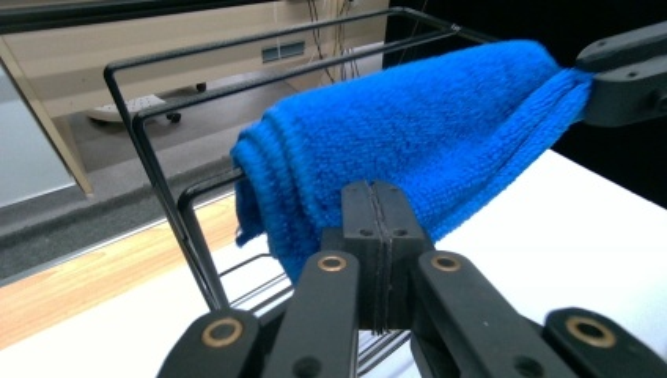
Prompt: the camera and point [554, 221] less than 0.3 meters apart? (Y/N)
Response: N

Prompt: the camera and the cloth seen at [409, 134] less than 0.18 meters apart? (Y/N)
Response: Y

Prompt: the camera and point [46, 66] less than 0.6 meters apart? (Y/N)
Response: N

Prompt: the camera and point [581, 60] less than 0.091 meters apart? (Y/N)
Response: N

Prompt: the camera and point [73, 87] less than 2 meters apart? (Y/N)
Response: Y

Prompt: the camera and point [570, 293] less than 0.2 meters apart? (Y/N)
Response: N

